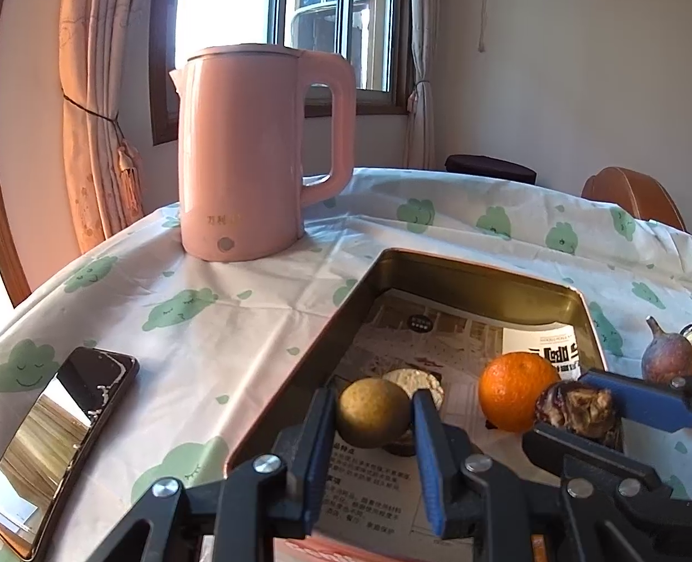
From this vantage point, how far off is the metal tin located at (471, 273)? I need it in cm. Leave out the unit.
23.2
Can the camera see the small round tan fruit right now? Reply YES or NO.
YES.
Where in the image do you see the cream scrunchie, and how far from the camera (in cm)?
Not in view.
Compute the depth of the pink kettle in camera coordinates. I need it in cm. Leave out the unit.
30.3
